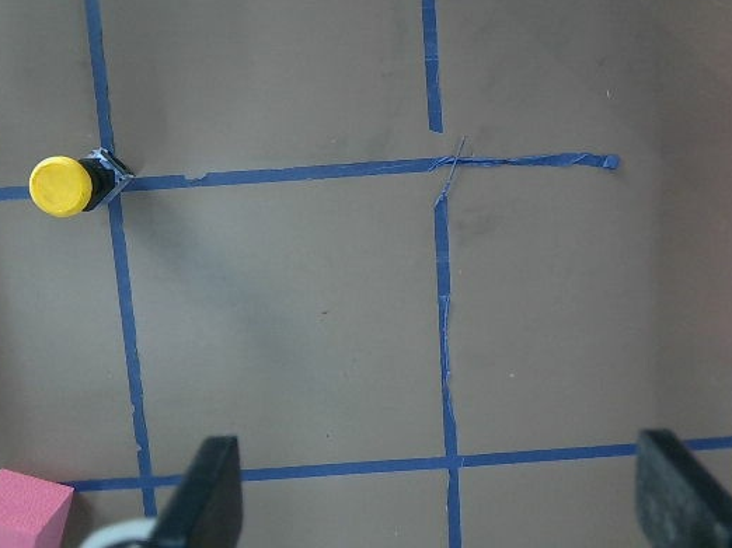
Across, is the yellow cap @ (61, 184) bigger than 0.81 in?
yes
